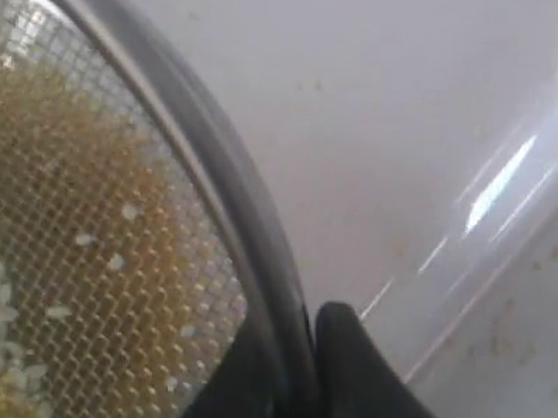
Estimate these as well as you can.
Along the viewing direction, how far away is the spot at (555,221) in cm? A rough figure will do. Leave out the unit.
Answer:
17
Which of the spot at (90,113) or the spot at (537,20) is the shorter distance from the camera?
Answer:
spot at (90,113)
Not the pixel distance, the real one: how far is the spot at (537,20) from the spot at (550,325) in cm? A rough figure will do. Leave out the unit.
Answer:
8
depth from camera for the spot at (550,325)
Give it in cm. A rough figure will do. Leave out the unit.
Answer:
18
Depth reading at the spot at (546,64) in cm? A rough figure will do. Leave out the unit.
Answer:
16
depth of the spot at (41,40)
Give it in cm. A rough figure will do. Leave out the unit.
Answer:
13
